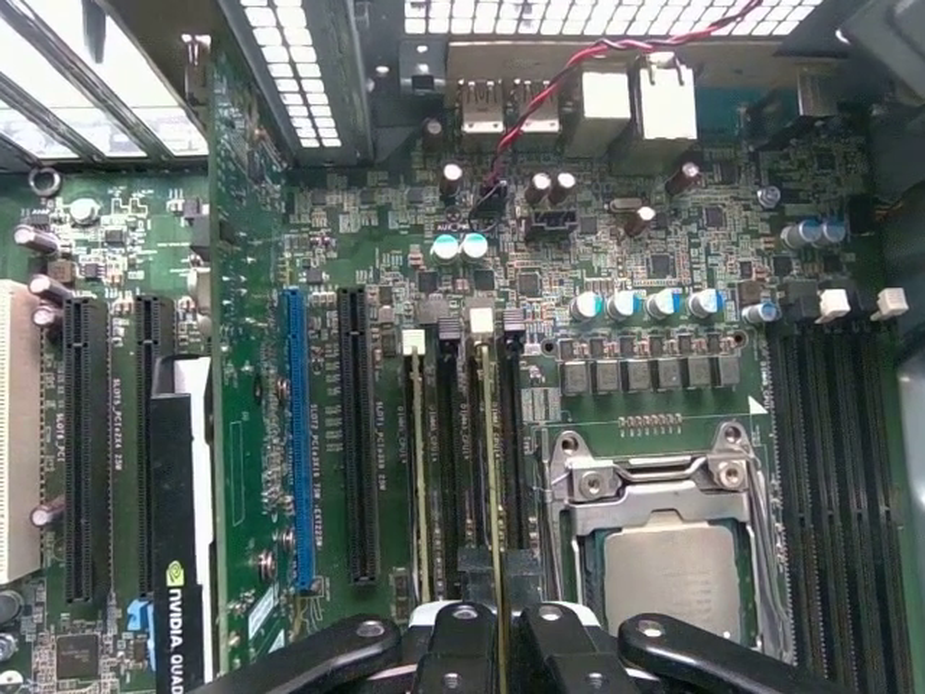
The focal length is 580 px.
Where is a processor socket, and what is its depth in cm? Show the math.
Position in the image: (668, 571)
Opposite edges: (604, 576), (737, 576)
Apparent span = 737 - 604 = 133 px
Real span: about 4.3 cm
Distance from the camera = focal length * real span / apparent span = 580 * 4.3 / 133 = 18.8 cm
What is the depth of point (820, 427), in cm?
19.4
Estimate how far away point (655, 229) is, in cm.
19.6
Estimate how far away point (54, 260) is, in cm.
17.9
